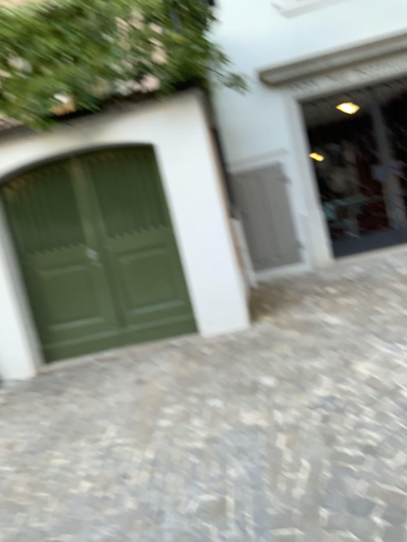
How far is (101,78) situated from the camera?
150 inches

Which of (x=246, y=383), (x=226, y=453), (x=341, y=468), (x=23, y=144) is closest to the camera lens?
(x=341, y=468)

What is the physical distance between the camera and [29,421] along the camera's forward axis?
319cm

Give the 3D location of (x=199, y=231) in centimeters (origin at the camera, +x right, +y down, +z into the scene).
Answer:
(-3, -30, 402)

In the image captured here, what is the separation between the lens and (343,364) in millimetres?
2811

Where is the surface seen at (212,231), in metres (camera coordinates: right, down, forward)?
(0.08, -0.30, 4.02)

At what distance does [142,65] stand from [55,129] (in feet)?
3.11

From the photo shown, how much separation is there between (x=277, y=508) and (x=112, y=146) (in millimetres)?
3241

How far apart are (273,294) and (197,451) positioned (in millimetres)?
2471

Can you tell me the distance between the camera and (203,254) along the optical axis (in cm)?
404

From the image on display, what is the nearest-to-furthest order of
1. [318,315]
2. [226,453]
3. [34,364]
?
1. [226,453]
2. [318,315]
3. [34,364]

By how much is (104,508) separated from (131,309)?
2.38 m

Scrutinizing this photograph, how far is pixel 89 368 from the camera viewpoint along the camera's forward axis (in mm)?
3934

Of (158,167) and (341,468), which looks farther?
(158,167)

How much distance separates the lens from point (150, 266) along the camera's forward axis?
431cm

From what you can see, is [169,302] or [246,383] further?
[169,302]

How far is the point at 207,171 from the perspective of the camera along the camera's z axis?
13.0 feet

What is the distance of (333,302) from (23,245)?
2901 millimetres

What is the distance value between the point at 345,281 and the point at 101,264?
7.62 feet

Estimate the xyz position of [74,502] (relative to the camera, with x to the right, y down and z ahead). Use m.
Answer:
(-0.62, 1.14, 2.21)

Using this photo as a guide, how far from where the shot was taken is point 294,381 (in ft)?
9.09

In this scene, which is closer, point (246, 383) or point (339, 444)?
point (339, 444)

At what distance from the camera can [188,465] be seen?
88.5 inches
